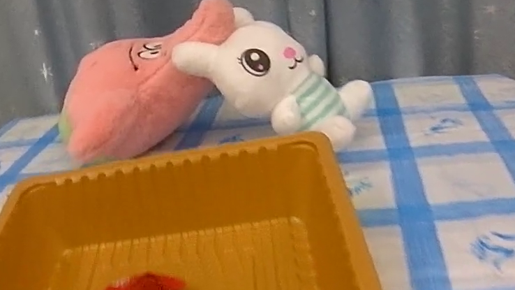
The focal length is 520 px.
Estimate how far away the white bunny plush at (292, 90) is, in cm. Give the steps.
Physical span ≈ 15.4 cm
Opposite edges: (219, 44), (355, 129)
Span in pixels = √((355 - 219)² + (129 - 44)²) = 160 px
Distance = focal length × physical span / span in pixels = 520 × 15.4 / 160 = 50.0 cm
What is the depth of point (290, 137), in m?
0.419
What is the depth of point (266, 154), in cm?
41.7
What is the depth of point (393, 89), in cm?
67.0
